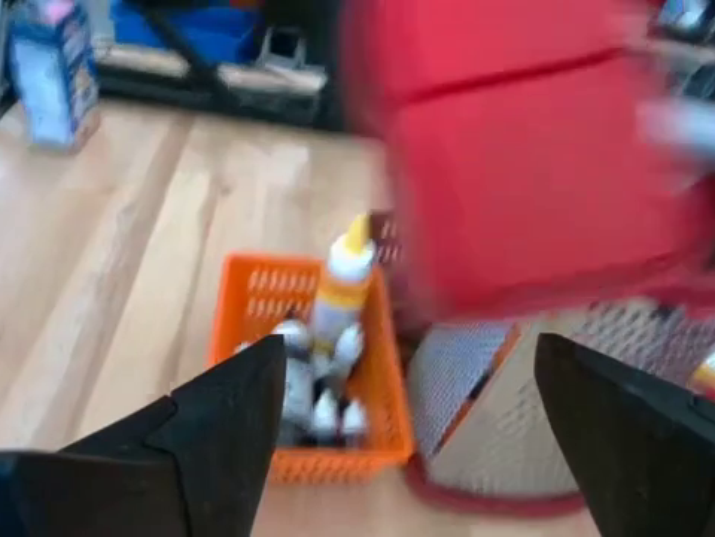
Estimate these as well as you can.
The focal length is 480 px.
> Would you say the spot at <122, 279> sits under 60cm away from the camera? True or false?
true
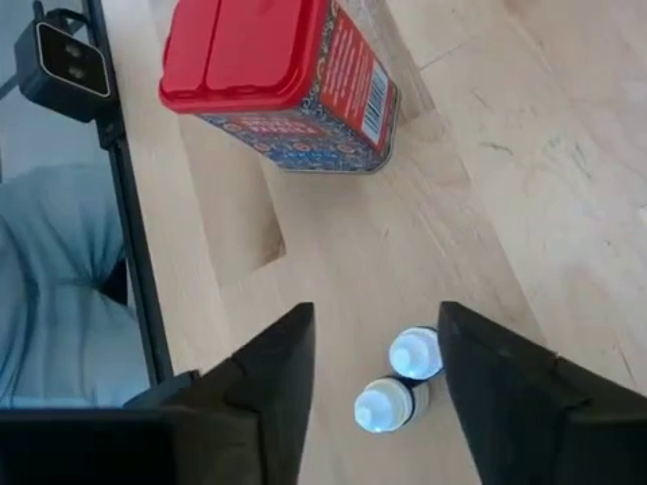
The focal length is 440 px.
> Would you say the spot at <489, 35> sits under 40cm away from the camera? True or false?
true
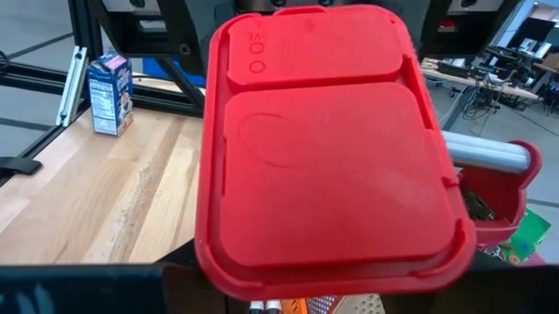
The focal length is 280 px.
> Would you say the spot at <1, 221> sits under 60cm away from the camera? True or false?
true
